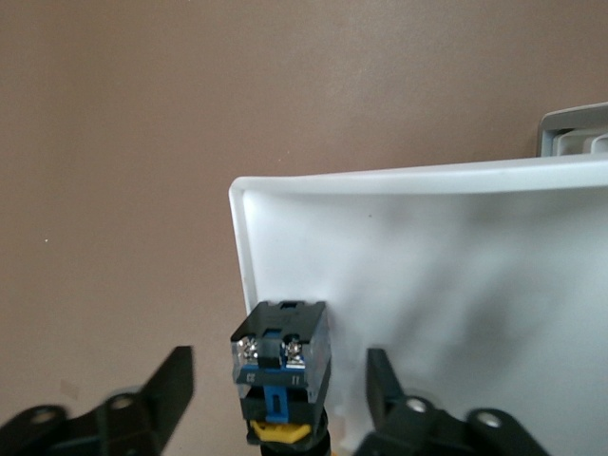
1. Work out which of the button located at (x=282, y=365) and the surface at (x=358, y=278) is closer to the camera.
button located at (x=282, y=365)
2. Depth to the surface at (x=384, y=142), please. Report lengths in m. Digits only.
0.338
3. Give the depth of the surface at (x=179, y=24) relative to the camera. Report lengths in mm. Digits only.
348
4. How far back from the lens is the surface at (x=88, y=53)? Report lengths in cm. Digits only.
37.4
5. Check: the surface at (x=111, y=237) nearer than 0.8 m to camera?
yes
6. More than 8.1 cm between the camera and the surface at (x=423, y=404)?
yes
